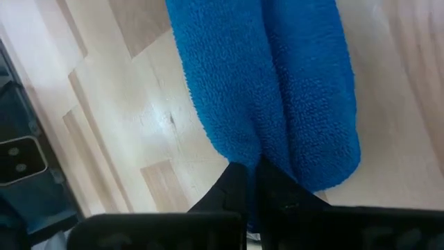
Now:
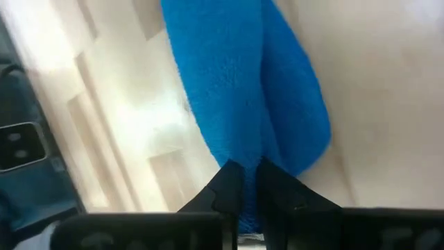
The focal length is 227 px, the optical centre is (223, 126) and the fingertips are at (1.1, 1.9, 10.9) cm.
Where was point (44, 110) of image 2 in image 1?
[42, 124]
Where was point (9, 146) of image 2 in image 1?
[9, 160]
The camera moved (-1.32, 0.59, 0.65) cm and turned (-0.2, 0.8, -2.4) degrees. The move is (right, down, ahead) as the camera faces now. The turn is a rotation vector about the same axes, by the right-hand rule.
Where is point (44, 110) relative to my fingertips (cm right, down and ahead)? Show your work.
Match in image 1: (42, 124)
Lens distortion: small
With the camera's turn undone = (42, 124) rotated by (0.2, -0.8, 2.4) degrees = (37, 115)
Parallax in x = 37 − 44 = -7 px, too small to triangulate
Estimated depth ≈ 24.5 cm
Right of the camera ≈ -19.6 cm
Down from the camera ≈ -1.8 cm
Offset = (right, down, depth) − fingertips = (-19.6, -1.8, 24.5) − (1.1, 1.9, 10.9) = (-20.7, -3.7, 13.6) cm
Between the fingers? no
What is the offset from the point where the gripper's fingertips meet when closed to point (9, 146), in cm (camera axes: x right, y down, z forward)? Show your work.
Match in image 1: (9, 160)
Lens distortion: small
With the camera's turn undone = (9, 160) rotated by (0.2, -0.8, 2.4) degrees = (2, 150)
Parallax in x = 2 − 9 = -7 px, too small to triangulate
Estimated depth ≈ 22.0 cm
Right of the camera ≈ -21.1 cm
Down from the camera ≈ 2.0 cm
Offset = (right, down, depth) − fingertips = (-21.1, 2.0, 22.0) − (1.1, 1.9, 10.9) = (-22.2, 0.1, 11.1) cm
Between the fingers? no
